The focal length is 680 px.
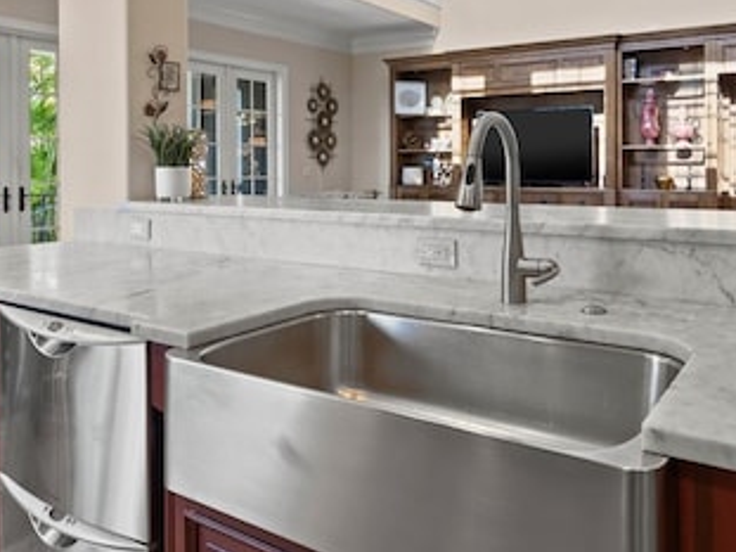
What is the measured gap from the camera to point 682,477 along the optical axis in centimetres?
81

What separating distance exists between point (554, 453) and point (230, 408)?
0.58m

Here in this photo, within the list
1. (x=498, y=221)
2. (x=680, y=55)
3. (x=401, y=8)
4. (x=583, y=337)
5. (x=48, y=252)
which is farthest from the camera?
(x=401, y=8)

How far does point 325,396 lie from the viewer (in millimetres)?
1062

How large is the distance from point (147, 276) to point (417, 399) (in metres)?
0.87

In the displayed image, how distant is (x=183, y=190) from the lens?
2648mm

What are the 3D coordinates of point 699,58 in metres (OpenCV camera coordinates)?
(2.89, -1.89, 5.37)

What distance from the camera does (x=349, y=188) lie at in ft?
26.8

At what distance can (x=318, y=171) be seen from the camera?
783 cm

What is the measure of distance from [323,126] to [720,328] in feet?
22.6

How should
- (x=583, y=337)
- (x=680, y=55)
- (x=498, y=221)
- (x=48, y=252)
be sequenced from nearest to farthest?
(x=583, y=337), (x=498, y=221), (x=48, y=252), (x=680, y=55)

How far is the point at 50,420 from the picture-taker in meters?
1.67

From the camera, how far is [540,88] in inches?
244

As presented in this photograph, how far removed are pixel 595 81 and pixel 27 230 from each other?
492 centimetres

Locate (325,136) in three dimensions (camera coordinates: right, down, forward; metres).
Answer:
(-0.45, -1.62, 7.78)

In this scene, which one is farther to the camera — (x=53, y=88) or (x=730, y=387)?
(x=53, y=88)

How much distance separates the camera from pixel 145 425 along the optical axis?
1434mm

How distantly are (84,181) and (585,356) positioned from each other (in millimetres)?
2282

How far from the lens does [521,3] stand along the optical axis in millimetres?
6522

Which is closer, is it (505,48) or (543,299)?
(543,299)

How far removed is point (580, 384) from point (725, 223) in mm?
538

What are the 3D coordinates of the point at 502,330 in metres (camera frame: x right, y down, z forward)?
(0.28, 0.11, 1.38)

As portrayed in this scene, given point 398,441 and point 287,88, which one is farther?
point 287,88
